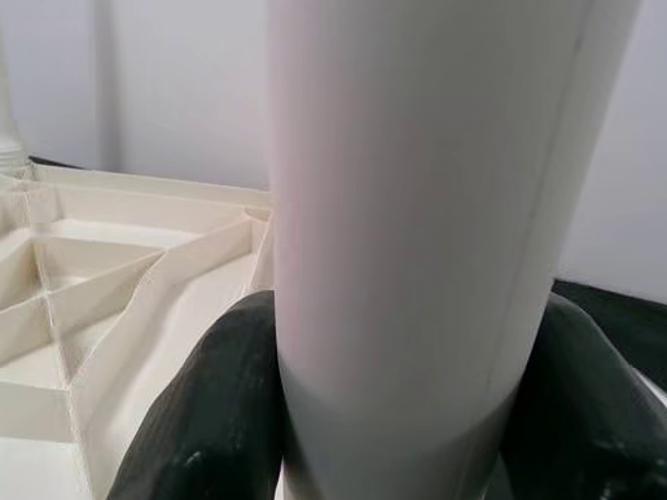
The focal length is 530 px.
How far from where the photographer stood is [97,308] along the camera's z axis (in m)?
0.338

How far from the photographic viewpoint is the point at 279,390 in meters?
0.068

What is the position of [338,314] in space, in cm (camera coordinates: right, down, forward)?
(0.0, 0.7, 5.7)

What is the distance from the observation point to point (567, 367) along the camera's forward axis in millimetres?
63

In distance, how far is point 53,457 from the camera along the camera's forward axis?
9.63 inches

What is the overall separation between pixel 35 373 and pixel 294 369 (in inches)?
11.10

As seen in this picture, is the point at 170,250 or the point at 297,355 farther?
the point at 170,250

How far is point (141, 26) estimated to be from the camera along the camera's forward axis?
0.548 metres

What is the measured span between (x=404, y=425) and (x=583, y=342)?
25 millimetres

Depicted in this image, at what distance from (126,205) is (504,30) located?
1.614ft

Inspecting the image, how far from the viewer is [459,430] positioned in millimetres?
63

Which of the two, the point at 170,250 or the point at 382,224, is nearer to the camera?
the point at 382,224

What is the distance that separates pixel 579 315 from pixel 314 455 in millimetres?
41

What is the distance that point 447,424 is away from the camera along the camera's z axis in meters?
0.062

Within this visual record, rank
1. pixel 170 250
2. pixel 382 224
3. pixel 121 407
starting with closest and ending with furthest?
1. pixel 382 224
2. pixel 121 407
3. pixel 170 250

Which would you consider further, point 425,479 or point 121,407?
point 121,407

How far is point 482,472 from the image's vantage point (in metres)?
0.073

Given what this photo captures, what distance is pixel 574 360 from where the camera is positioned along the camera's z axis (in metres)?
0.063

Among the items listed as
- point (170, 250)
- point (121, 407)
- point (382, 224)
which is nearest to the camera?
point (382, 224)

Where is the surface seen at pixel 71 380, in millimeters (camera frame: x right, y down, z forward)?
(-138, 68, 274)

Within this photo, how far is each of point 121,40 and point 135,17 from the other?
3.1 cm

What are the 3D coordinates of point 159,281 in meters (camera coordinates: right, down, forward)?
(-0.124, 0.022, 0.372)
